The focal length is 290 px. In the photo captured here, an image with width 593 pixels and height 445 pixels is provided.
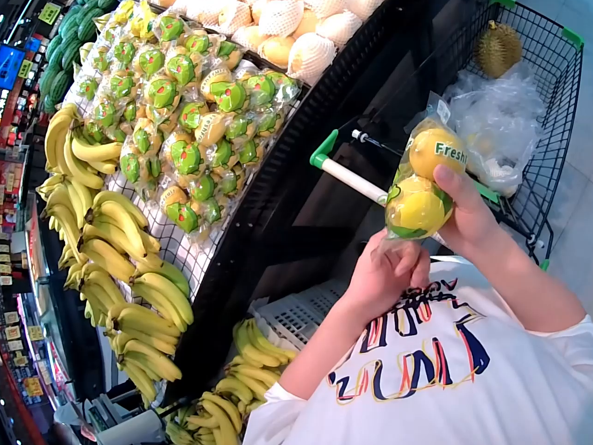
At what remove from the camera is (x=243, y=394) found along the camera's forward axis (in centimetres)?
84.5

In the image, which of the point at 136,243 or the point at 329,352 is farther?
the point at 136,243

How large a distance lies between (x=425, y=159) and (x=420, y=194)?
36mm

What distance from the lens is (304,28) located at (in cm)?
56.0

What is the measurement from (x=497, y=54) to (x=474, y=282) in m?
0.842

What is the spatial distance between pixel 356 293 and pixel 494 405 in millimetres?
208

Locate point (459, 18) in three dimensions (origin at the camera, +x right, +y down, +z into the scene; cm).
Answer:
(60.3, -87.1, 81.4)

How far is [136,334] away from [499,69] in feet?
4.867

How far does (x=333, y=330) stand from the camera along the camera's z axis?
355 mm

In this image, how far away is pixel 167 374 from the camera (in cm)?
75.9

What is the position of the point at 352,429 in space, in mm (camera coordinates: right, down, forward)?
(36, 177, 194)

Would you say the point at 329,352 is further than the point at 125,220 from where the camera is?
No

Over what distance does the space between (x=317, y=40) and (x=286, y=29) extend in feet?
0.281

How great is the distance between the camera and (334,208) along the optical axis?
3.230 feet

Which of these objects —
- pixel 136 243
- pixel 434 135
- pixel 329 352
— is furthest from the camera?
pixel 136 243

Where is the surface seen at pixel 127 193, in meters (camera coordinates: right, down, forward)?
(-0.527, -0.086, 0.762)

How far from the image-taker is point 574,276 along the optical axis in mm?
895

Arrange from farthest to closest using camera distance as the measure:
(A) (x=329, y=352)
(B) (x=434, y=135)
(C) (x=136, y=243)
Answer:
(C) (x=136, y=243) > (A) (x=329, y=352) > (B) (x=434, y=135)

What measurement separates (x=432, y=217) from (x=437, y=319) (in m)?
0.129

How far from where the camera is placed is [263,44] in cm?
58.0

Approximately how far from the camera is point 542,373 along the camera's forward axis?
0.152 meters

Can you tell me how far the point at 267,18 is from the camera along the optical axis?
0.521 metres
